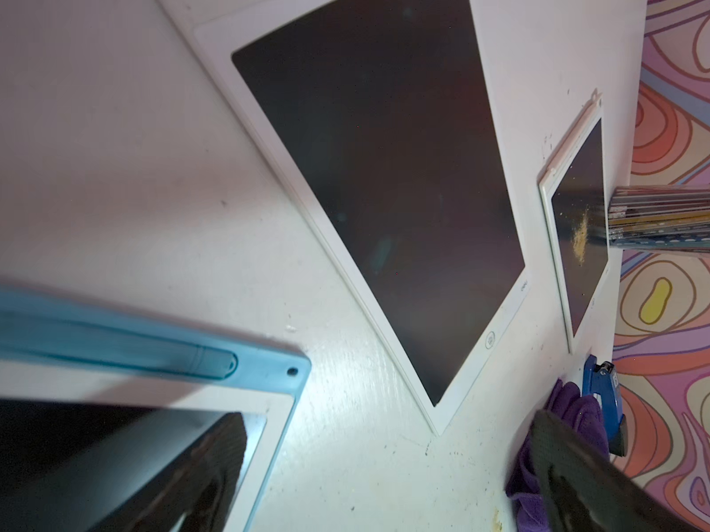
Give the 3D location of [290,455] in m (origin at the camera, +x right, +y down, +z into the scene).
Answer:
(-0.029, 0.083, 0.144)

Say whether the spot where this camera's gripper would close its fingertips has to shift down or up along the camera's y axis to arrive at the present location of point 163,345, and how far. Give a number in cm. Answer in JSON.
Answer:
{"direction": "up", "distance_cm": 2.4}

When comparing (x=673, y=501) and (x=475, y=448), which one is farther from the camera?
(x=673, y=501)

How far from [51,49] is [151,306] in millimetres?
68

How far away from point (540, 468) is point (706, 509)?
0.897 m

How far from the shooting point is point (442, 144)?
16.9 centimetres

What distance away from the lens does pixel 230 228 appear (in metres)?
0.113

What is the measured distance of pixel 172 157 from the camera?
101 mm

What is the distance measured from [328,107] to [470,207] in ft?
0.378

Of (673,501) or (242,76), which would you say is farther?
(673,501)

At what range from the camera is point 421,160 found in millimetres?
161

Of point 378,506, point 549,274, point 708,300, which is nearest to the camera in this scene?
point 378,506

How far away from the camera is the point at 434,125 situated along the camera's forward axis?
0.533ft

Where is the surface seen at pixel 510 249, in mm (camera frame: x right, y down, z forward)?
(129, -13, 234)

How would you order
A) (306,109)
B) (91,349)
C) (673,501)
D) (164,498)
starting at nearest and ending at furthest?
(164,498)
(91,349)
(306,109)
(673,501)

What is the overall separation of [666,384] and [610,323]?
0.670 ft

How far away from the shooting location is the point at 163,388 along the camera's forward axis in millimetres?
109

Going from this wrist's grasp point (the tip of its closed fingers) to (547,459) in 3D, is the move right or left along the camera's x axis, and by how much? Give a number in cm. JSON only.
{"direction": "right", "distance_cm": 4.4}

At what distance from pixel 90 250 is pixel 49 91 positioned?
3.9 centimetres

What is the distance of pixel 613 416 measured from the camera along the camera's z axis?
16.28 inches

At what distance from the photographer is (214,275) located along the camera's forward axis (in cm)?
11.3

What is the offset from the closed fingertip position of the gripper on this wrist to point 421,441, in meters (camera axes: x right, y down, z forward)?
(0.037, 0.064, 0.108)

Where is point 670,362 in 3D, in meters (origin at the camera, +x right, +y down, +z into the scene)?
(0.605, 0.173, 0.512)

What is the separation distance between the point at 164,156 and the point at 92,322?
5.1 cm

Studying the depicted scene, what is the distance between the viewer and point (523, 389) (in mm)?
297

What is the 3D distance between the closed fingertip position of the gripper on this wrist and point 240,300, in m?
0.069

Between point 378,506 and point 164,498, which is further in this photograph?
point 378,506
